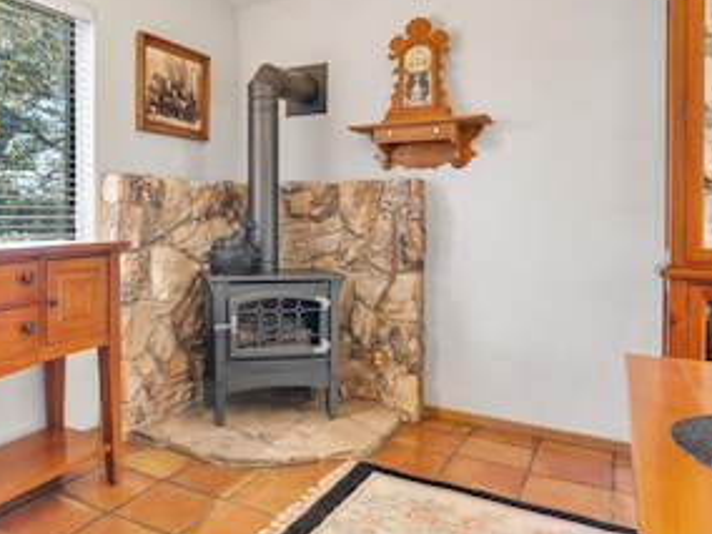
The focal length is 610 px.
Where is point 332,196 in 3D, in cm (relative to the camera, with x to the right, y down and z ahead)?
(-16, -39, 326)

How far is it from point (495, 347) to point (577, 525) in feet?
3.28

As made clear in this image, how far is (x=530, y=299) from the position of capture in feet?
9.91

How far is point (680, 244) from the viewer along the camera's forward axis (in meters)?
2.42

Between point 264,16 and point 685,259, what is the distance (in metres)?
2.37

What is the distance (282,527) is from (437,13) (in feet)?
7.87

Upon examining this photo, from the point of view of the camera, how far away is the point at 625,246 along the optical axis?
284cm

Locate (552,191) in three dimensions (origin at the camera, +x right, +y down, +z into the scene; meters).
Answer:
(0.82, -0.36, 2.93)

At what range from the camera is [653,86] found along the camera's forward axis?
2.75 metres

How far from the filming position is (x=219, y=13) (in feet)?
10.7

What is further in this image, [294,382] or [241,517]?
[294,382]

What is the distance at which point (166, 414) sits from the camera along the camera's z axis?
9.29 ft

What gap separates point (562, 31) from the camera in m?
2.86

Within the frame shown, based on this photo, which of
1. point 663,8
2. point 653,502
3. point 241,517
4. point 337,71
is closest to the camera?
point 653,502

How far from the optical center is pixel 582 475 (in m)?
2.64

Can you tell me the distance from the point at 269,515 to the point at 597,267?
5.70 feet

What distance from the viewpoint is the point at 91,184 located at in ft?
8.02

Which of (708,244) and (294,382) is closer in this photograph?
(708,244)

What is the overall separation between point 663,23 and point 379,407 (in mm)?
2074

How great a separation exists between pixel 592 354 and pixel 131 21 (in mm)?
2532

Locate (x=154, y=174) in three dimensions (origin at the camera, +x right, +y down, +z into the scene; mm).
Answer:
(-995, -457, 2793)

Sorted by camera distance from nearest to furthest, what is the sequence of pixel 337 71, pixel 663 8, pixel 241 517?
pixel 241 517 < pixel 663 8 < pixel 337 71
